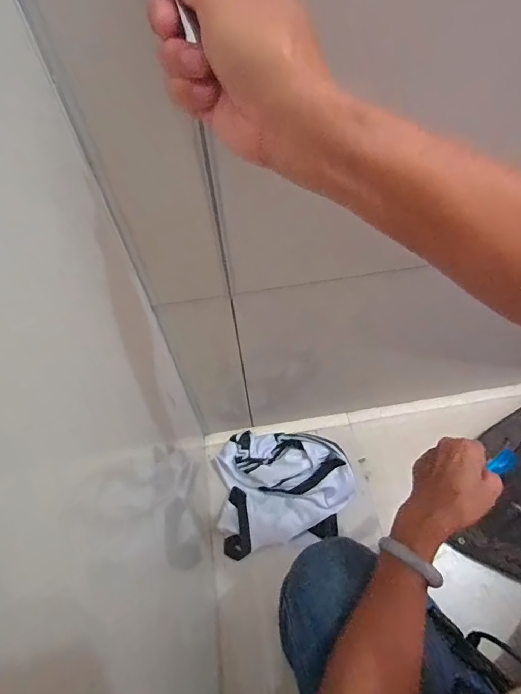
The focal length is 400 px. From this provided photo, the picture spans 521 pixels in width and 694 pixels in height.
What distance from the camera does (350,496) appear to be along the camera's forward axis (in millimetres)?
709

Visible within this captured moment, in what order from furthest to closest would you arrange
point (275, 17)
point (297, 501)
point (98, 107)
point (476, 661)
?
point (297, 501)
point (476, 661)
point (98, 107)
point (275, 17)

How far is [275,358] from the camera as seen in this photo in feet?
2.626

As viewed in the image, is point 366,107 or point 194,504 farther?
point 194,504

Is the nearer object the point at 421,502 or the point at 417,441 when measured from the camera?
the point at 421,502

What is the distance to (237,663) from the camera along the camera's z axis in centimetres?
62.1

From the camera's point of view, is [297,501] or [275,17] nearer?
[275,17]

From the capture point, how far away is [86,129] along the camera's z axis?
11.71 inches

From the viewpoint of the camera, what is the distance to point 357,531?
0.718m

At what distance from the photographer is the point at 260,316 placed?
2.543 ft

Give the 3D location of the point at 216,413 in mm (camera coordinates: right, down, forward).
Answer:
(-86, 132, 795)

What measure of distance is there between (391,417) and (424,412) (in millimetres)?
62

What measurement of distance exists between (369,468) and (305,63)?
0.712 metres

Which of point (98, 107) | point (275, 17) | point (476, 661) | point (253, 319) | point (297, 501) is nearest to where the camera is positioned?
point (275, 17)

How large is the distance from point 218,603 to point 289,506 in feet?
0.620

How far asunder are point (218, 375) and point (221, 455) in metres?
0.152

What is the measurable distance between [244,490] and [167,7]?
683 millimetres

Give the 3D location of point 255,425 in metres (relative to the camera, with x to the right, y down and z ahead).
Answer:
(-0.010, 0.154, 0.797)

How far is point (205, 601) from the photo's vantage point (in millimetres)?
640

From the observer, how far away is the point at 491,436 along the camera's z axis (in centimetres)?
77.0

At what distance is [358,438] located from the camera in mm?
791

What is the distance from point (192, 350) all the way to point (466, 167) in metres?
0.616

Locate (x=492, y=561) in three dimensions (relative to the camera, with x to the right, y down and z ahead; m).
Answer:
(0.382, 0.354, 0.666)
